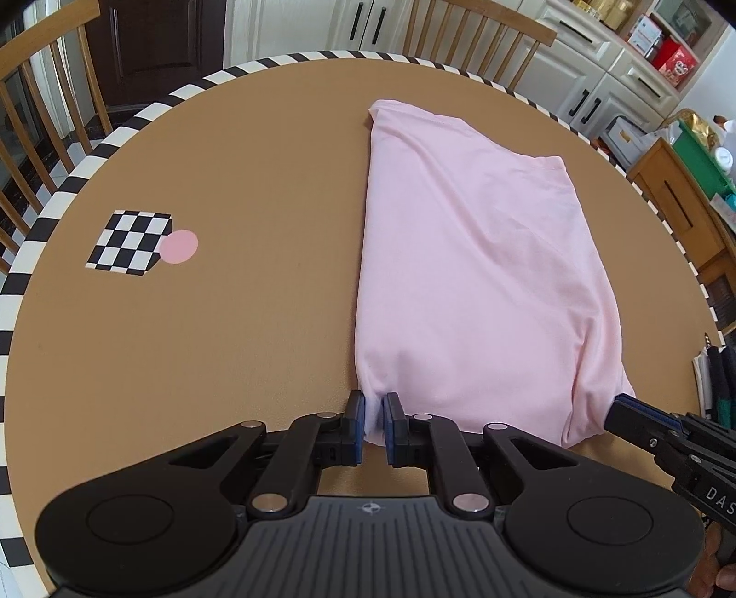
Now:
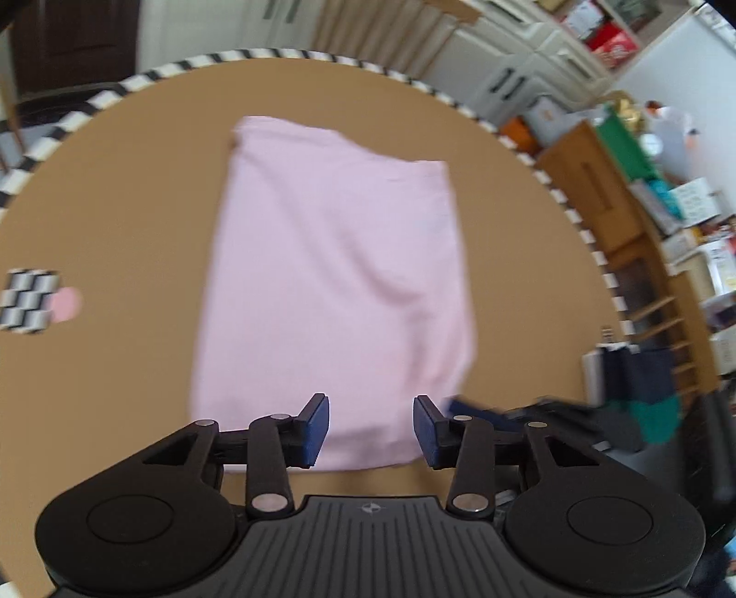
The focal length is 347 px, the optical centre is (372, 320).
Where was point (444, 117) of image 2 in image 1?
[547, 127]
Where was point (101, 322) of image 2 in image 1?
[232, 266]
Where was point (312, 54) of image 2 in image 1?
[418, 60]
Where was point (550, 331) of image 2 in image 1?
[667, 330]
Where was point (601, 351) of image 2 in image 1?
[708, 353]
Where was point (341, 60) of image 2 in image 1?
[446, 68]
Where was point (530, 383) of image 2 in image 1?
[657, 377]
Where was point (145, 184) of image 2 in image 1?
[280, 145]
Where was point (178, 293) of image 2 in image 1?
[328, 245]
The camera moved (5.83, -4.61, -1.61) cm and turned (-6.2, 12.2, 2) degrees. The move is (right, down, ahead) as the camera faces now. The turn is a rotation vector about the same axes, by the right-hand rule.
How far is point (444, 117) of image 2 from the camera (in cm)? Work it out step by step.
Same point in image 1: (547, 127)
Lens distortion: too large to triangulate
Depth ≈ 43.3 cm
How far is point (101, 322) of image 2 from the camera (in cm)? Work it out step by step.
Same point in image 1: (232, 266)
Lens distortion: too large to triangulate
Depth ≈ 17.1 cm
